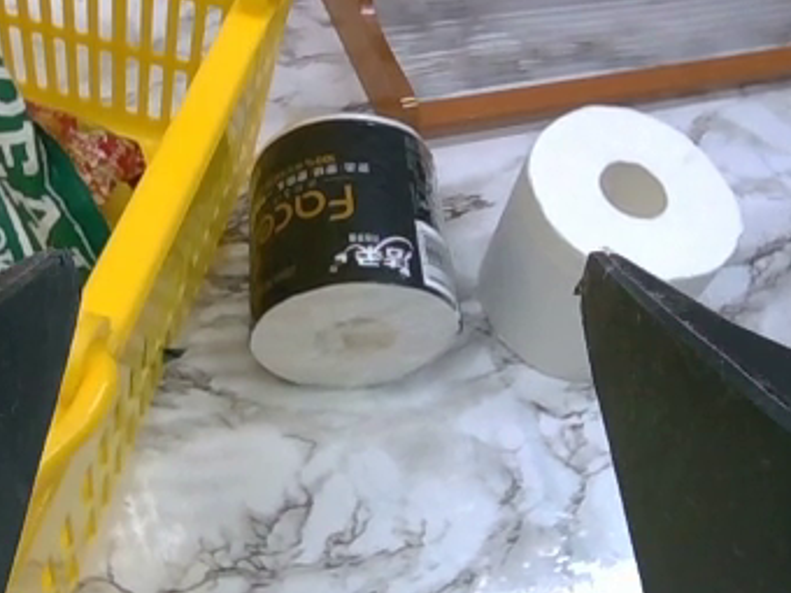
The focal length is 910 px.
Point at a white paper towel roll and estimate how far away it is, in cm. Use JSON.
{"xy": [615, 177], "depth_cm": 46.7}
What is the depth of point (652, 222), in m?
0.441
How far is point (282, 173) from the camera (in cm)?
45.1
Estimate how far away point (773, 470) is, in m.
0.081
